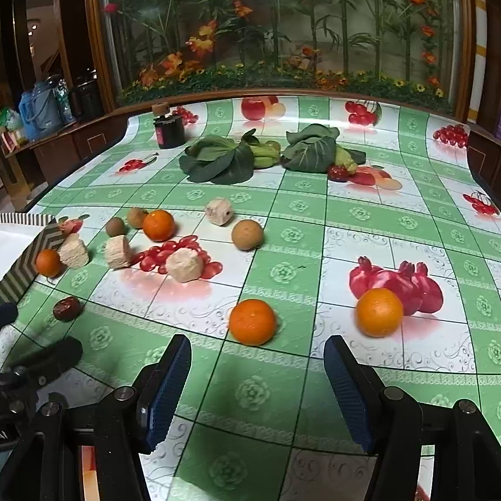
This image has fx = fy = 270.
[request] What would you say the width of the orange at <252, 321> is?
[reply] roughly 3.2 centimeters
[request] Which is nearer in depth, the dark jar at <168, 131> or the orange at <252, 321>?
[reply] That's the orange.
[request] Estimate the distance that separates the orange at <252, 321> and the dark jar at <168, 131>.
[reply] That's roughly 42.6 centimeters.
